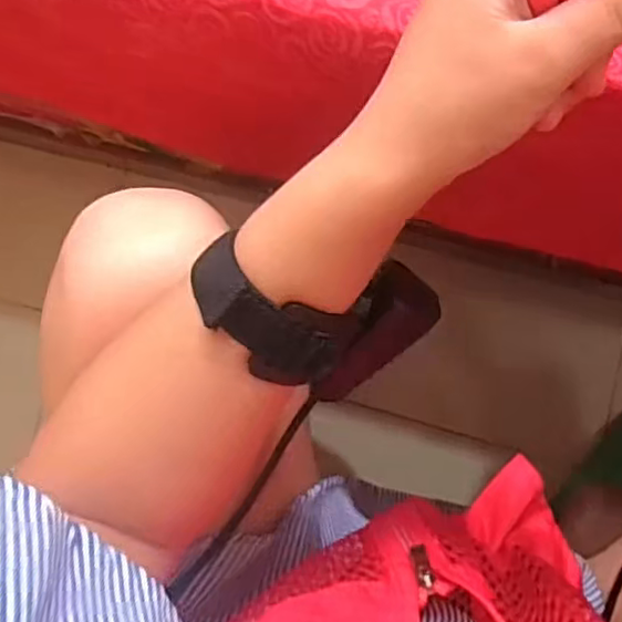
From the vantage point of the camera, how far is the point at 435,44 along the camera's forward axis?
222 millimetres

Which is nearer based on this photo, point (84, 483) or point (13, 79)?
point (84, 483)

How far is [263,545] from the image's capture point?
15.14 inches

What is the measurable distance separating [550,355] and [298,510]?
621mm

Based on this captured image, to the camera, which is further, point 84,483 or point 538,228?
point 538,228

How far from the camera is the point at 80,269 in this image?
339 mm

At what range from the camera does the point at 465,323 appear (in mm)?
941

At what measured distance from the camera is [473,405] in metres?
0.939

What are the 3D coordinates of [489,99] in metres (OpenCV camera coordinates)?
(0.060, -0.072, 0.215)

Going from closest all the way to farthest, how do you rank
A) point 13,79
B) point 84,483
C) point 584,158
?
point 84,483 < point 584,158 < point 13,79

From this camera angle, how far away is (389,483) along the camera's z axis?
2.994 feet

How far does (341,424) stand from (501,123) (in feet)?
2.301

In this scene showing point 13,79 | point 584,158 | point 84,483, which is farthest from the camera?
point 13,79

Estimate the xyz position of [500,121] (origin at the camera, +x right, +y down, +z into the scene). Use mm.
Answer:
(65, -65, 220)

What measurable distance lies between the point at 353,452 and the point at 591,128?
1.881 ft

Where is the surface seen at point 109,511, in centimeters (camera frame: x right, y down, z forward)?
(-7.7, 7.4, 28.4)

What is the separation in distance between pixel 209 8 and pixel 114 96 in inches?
6.88

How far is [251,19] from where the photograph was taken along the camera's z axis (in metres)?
0.315

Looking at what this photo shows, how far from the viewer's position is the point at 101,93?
1.545 feet

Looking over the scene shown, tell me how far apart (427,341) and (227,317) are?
705 millimetres

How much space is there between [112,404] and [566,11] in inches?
8.81

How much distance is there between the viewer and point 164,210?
0.345 metres
